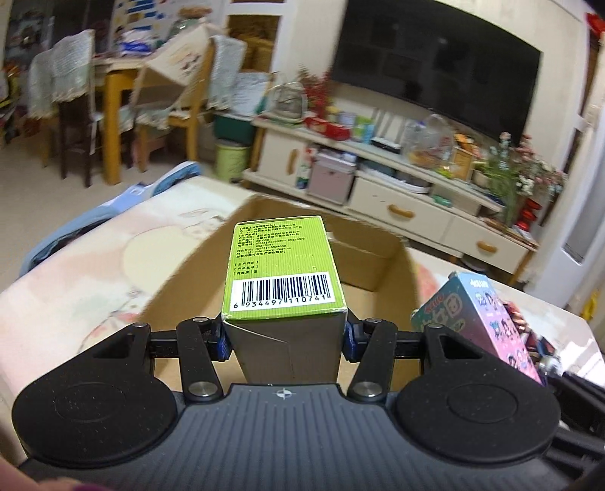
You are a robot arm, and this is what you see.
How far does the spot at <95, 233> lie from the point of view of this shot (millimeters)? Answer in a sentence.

Relative to the camera, the spot at <95, 233> sits at a depth of 338mm.

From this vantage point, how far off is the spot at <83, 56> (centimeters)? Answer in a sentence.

Looking through the camera, the spot at <83, 56> is about 80.9cm away.

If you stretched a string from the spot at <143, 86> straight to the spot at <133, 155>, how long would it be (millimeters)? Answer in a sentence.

distance from the spot at <143, 86> to the spot at <133, 155> is roughly 500mm

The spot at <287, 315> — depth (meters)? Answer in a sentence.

Seen from the camera, the spot at <287, 315> lies at a depth of 0.101m.

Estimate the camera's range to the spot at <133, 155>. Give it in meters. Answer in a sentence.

In camera coordinates, the spot at <133, 155> has a depth of 1.535m.

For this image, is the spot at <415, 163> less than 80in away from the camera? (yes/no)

Yes

